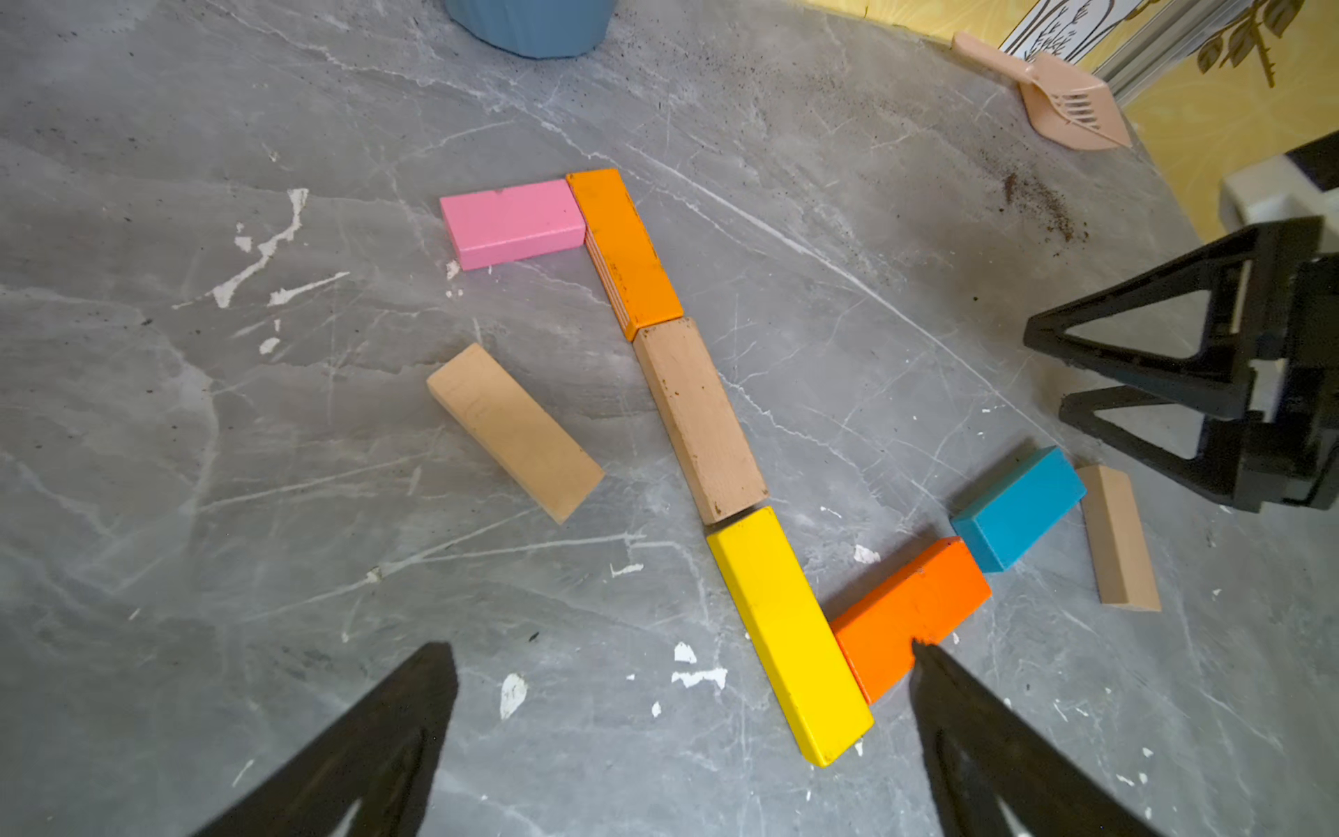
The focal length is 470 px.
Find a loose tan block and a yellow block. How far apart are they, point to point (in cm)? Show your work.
Loose tan block: pixel (515, 431), depth ≈ 18.6 cm
Yellow block: pixel (790, 630), depth ≈ 19.0 cm
Offset in the image plane ≈ 13.4 cm
Depth offset = 19.0 - 18.6 = 0.4 cm
Distance = √(offset in the image plane² + depth offset²) = √(13.4² + 0.4²) = 13.4 cm
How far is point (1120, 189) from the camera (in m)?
0.439
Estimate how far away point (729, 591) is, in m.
0.200
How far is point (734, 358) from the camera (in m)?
0.245
